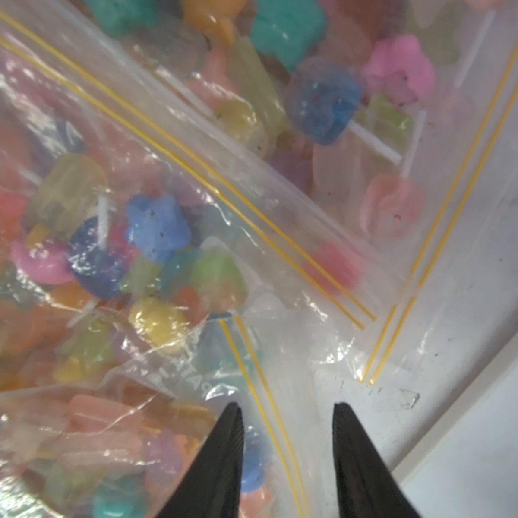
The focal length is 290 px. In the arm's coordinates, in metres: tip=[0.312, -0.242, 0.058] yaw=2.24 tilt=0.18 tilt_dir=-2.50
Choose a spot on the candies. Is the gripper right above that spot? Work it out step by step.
Candies: at (156, 228)
Going straight down, the gripper lands at: (292, 363)
Gap right in the image ~ -0.046 m
Gap up in the image ~ 0.056 m
Image right, in the arm's axes = (cos(yaw), sin(yaw)) = (cos(2.24), sin(2.24)) = (-0.620, 0.784)
Image up, in the arm's axes = (-sin(yaw), cos(yaw)) = (-0.784, -0.620)
Move = gap right * image right + gap up * image up = -0.046 * (-0.620, 0.784) + 0.056 * (-0.784, -0.620) = (-0.015, -0.071) m
Target = tip + move = (0.312, -0.242) + (-0.015, -0.071) = (0.297, -0.313) m
Length of the move = sqrt((-0.015)**2 + (-0.071)**2) = 0.073 m
Lined up (within 0.02 m)? 0.073 >= 0.02, so no
